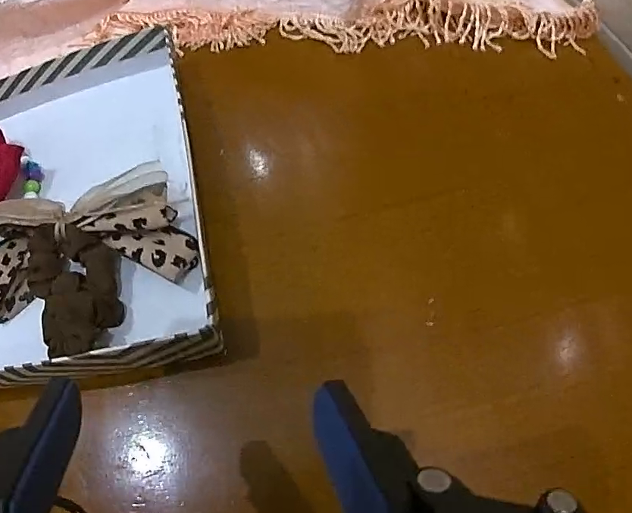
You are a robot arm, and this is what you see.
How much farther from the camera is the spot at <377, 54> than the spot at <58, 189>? Approx. 50 millimetres.
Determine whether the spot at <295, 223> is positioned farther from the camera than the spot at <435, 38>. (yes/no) No.
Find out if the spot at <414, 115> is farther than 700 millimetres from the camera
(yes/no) No.
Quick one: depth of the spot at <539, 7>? Approx. 303 millimetres.
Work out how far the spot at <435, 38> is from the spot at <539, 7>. Approx. 102 millimetres.
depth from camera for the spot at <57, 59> Approx. 269 millimetres.
